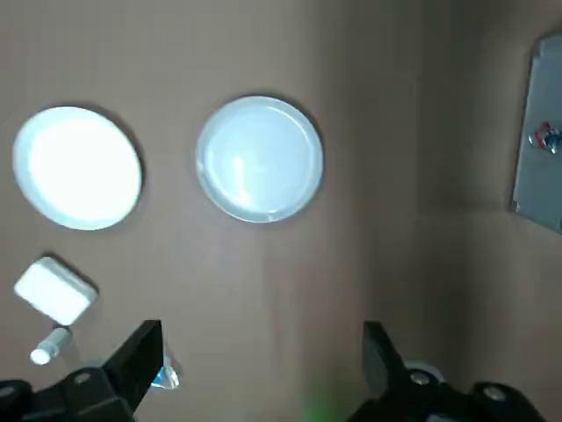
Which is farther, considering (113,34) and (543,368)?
(543,368)

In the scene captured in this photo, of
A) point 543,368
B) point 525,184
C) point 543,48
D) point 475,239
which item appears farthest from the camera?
point 543,368

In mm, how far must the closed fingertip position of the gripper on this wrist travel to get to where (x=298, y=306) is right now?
450

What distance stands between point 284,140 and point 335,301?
11.35 inches

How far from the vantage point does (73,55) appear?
47.3 centimetres

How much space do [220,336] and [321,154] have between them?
36.7 centimetres

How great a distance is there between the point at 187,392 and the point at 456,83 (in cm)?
70.3

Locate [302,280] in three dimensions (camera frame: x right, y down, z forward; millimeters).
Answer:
(34, 110, 577)

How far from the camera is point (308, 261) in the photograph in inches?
22.31

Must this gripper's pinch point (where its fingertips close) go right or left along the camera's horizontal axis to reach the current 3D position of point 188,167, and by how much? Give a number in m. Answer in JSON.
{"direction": "left", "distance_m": 0.135}

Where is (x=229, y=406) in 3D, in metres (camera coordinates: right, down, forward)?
(-0.103, 0.372, 0.659)

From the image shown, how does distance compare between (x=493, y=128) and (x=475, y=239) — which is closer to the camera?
(x=493, y=128)

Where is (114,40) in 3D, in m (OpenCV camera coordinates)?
(-0.232, -0.242, 0.467)

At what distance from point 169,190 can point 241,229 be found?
0.421 ft

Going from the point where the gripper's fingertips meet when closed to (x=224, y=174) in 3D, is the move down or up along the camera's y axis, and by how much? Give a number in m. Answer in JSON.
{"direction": "up", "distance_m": 0.113}

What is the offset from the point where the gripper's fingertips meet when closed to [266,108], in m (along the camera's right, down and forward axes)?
(-0.015, -0.203, 0.329)

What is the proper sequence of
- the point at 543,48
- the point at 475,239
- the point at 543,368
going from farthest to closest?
the point at 543,368
the point at 475,239
the point at 543,48

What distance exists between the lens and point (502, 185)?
1.734 ft

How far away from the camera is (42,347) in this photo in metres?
0.564

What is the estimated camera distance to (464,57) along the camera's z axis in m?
0.474

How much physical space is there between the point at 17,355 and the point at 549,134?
0.931 metres

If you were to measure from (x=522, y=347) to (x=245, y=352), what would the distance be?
50.7cm

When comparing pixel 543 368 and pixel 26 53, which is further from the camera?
pixel 543 368

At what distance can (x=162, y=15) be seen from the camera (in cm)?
45.8

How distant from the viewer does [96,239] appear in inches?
21.85

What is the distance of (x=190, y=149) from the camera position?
512 mm

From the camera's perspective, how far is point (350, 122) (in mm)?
501
